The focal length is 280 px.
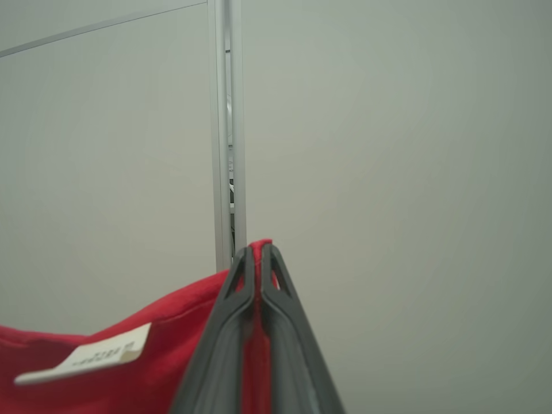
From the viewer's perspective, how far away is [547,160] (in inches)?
21.65

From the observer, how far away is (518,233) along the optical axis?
21.90 inches

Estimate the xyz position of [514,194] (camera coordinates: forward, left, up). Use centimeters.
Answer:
(56.1, -45.2, 2.3)

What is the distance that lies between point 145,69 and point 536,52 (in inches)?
33.16

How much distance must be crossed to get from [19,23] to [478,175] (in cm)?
130.3

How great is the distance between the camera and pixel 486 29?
0.578 metres

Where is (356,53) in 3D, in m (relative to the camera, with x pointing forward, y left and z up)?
(0.628, -0.168, 0.322)

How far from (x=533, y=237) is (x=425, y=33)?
1.470ft

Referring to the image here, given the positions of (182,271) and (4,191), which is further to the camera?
(4,191)

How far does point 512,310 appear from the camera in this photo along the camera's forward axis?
0.550m

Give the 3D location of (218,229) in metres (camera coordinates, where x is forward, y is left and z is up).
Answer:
(0.677, 0.141, -0.053)

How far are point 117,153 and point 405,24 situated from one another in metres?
0.728

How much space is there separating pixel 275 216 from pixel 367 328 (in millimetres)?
314

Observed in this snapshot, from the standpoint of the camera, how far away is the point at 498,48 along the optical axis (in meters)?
0.573

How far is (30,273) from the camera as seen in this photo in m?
0.771

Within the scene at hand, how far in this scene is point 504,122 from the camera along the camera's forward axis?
1.864ft

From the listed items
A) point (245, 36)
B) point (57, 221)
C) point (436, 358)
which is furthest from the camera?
point (57, 221)

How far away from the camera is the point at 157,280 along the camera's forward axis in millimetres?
695

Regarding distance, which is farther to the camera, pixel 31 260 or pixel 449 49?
pixel 31 260

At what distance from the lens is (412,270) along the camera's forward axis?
1.940 feet

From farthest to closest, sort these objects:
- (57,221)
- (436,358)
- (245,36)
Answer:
(57,221)
(245,36)
(436,358)

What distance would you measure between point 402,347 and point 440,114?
47.8cm

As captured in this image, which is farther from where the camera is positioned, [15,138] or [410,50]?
[15,138]
